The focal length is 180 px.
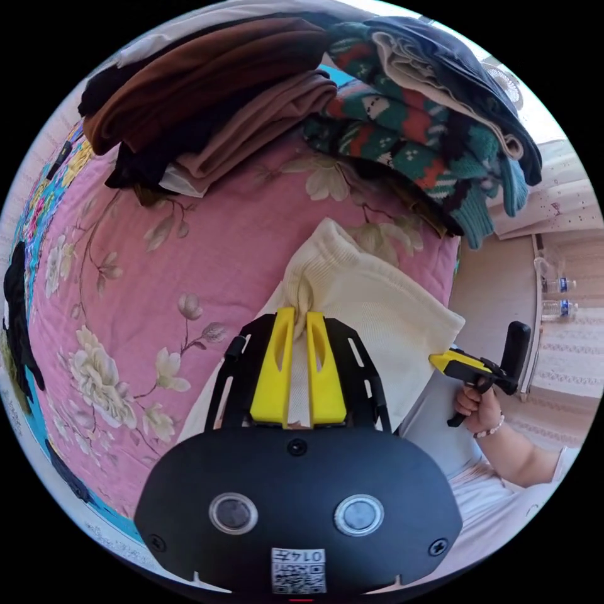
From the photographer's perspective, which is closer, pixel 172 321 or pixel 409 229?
pixel 172 321

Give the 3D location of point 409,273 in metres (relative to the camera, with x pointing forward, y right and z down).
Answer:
(0.242, 0.163, -0.054)

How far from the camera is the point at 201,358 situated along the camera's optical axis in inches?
7.35

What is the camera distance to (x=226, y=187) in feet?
0.628

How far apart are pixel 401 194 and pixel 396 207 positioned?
0.030 metres

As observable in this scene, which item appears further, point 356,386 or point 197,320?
point 197,320

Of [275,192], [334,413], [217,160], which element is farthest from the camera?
[275,192]

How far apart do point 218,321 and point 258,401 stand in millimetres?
153

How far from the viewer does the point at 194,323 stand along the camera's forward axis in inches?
7.35

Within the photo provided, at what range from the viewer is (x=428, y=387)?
0.277 meters

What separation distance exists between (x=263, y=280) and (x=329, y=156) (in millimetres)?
222

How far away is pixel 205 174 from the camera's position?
0.153 m

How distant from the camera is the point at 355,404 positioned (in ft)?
0.211

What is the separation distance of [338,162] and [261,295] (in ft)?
0.779

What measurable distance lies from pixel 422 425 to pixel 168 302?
1.584 feet

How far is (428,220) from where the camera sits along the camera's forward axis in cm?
23.6

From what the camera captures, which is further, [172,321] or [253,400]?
[172,321]

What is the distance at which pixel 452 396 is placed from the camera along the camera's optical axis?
0.251 m

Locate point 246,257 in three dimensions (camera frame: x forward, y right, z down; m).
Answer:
(0.198, -0.068, -0.061)

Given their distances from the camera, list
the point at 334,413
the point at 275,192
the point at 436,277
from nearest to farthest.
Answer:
the point at 334,413 < the point at 275,192 < the point at 436,277

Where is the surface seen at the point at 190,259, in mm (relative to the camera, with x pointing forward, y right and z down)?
(186, -139, -60)

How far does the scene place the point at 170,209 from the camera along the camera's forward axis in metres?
0.178
